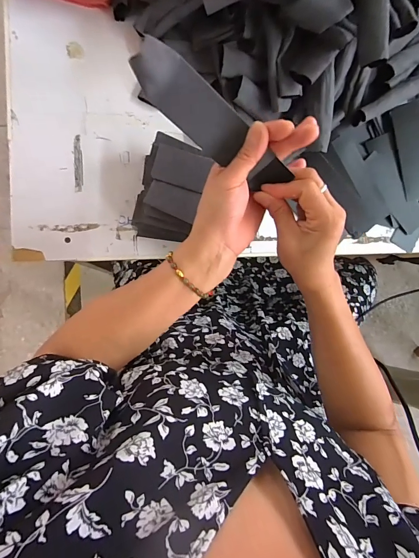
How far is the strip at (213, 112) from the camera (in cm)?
28.7
